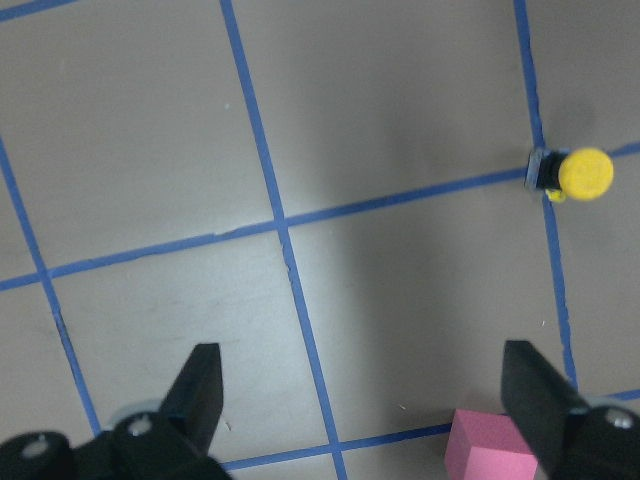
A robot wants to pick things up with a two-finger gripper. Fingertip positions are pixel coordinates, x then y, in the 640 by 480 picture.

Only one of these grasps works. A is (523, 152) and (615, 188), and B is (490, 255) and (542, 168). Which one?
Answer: A

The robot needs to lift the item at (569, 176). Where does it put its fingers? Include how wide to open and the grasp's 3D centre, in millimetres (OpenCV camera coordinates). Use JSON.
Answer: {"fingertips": [[560, 208], [576, 135]], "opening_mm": 57, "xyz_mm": [187, -51, 364]}

